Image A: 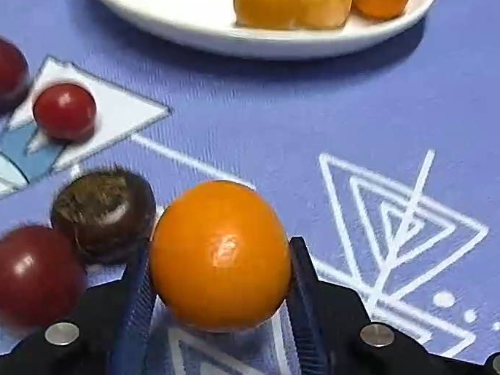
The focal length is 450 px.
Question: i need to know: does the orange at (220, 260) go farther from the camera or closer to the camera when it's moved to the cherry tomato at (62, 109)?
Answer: Farther.

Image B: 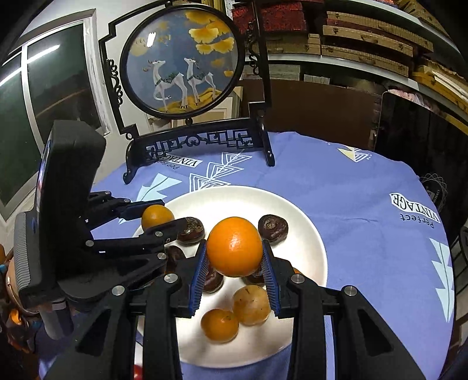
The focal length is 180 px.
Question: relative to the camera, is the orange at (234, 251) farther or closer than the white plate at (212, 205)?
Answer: Closer.

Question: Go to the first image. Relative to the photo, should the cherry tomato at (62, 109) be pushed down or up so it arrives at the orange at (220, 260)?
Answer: Down.

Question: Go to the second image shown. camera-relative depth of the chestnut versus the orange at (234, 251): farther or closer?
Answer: Farther.

